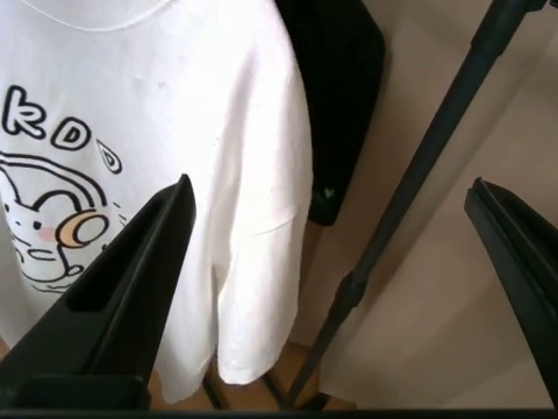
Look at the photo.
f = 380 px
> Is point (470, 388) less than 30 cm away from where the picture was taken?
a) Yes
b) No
b
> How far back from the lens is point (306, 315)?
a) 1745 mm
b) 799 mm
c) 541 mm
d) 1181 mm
d
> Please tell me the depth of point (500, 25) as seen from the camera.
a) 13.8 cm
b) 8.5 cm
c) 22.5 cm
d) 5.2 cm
c
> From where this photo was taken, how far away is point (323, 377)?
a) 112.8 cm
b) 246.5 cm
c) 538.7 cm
a
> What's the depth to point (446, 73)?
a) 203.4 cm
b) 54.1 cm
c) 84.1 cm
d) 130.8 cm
b
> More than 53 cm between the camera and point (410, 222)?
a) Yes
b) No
a
